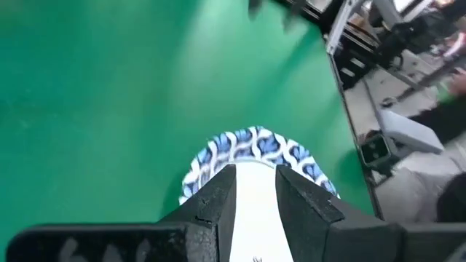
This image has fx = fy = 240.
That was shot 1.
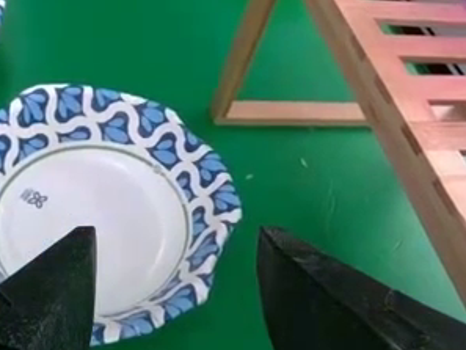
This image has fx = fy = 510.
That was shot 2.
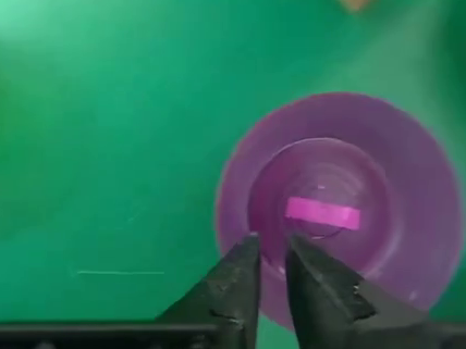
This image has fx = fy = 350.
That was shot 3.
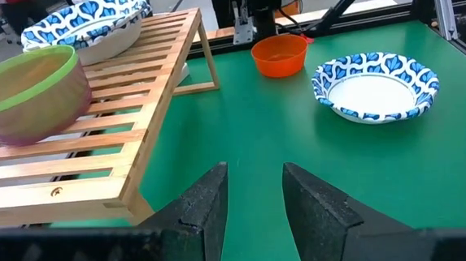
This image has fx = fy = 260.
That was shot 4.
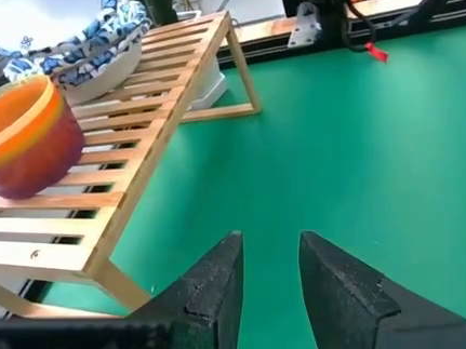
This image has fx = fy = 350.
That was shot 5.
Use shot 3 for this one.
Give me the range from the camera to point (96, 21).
roughly 0.22 metres

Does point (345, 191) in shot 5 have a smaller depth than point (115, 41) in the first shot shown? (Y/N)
N

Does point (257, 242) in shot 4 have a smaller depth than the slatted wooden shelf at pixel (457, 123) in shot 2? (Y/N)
N

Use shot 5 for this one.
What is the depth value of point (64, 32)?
roughly 0.42 metres

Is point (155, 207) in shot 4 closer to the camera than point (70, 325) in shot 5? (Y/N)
N

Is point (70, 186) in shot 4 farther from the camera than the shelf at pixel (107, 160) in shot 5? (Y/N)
N

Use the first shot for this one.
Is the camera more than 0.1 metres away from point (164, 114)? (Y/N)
Y

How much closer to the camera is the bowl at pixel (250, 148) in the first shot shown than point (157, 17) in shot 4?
0.23 metres

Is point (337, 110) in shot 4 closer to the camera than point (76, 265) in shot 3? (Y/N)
N

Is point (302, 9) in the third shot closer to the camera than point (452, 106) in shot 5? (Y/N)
Y

